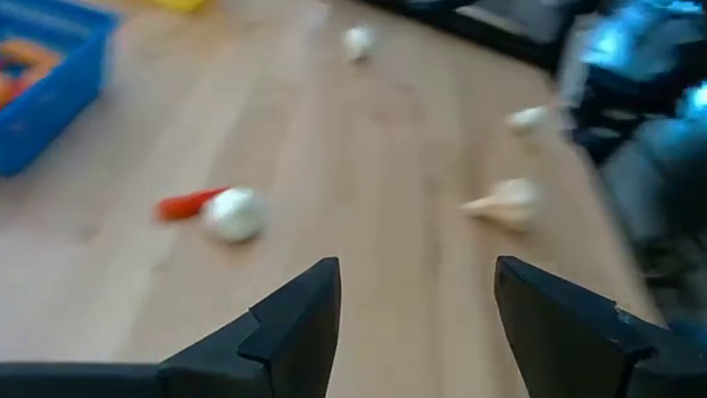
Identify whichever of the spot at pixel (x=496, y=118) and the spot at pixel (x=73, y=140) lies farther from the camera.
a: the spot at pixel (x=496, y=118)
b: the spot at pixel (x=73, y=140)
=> a: the spot at pixel (x=496, y=118)
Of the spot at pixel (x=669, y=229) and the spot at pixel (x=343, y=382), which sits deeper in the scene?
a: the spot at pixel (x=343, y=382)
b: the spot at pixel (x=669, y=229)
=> b: the spot at pixel (x=669, y=229)
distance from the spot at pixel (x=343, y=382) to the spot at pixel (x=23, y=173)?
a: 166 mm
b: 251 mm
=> b: 251 mm
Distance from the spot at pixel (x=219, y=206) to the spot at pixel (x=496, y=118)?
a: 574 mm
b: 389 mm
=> b: 389 mm
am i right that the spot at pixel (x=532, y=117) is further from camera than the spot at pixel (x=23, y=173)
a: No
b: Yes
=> b: Yes
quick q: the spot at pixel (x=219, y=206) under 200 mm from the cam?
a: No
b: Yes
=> a: No
